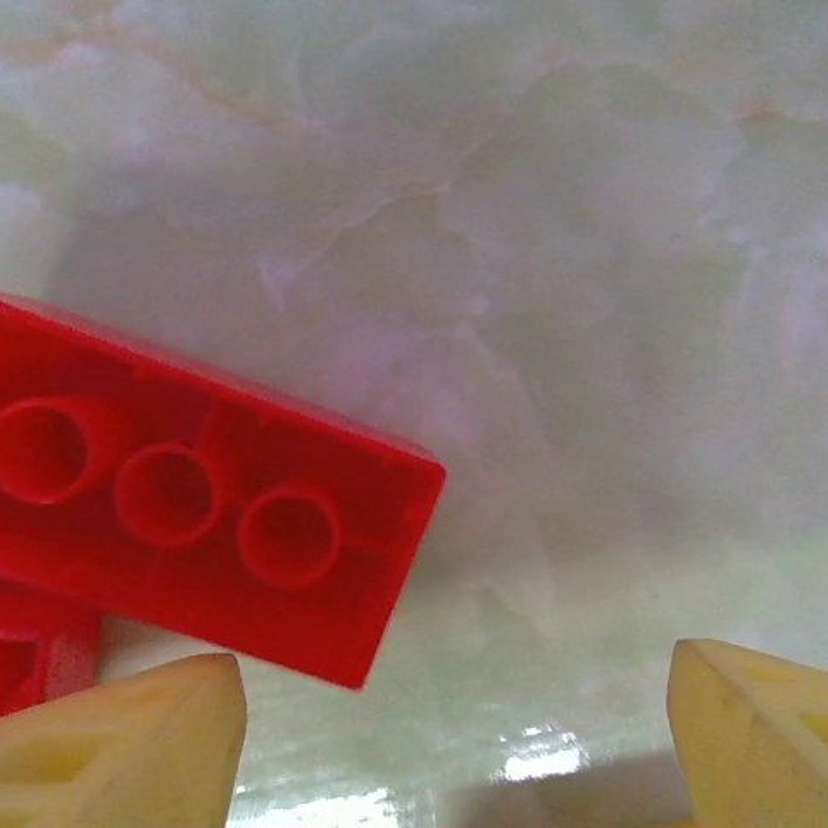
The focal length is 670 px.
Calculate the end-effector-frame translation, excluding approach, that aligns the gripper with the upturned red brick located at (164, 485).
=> Left by 38 mm, up by 28 mm.
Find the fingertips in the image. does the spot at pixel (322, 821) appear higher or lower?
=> Lower.
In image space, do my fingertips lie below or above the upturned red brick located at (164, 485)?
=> Below.
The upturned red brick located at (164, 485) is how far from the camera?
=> 86 mm.
